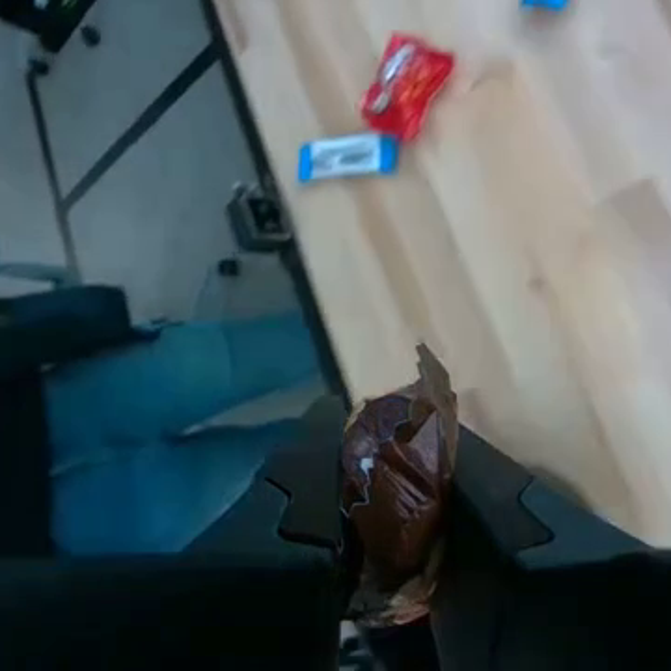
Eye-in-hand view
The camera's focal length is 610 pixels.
The estimated width of the red-wrapped candy @ (x=416, y=66) is 4.6 centimetres.
Physically, the red-wrapped candy @ (x=416, y=66) is about 7.2 centimetres in length.
